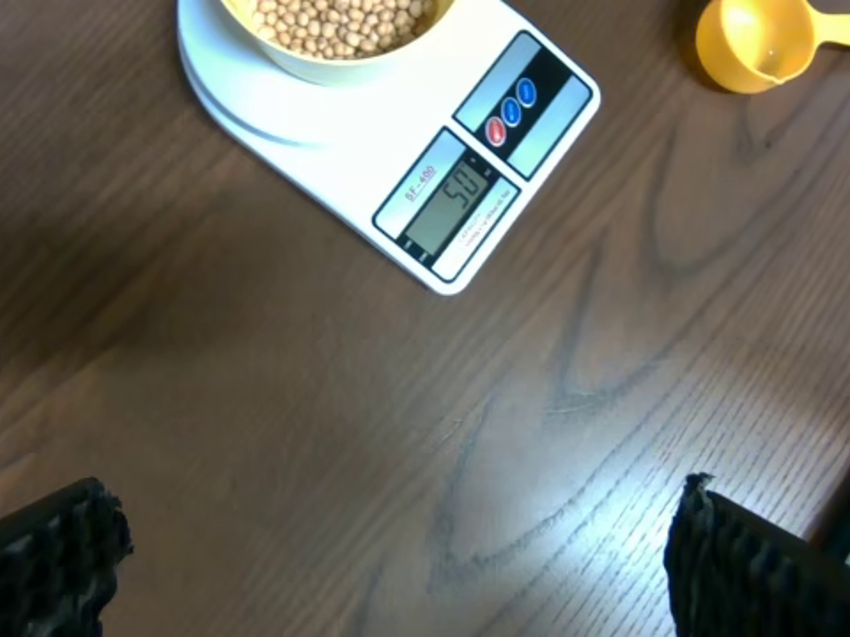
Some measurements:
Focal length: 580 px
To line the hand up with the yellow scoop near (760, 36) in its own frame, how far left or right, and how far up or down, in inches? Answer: right: 8.4 inches, then up: 2.9 inches
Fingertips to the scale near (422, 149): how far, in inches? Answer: 9.7 inches
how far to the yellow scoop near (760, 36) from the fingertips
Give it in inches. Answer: 15.0 inches
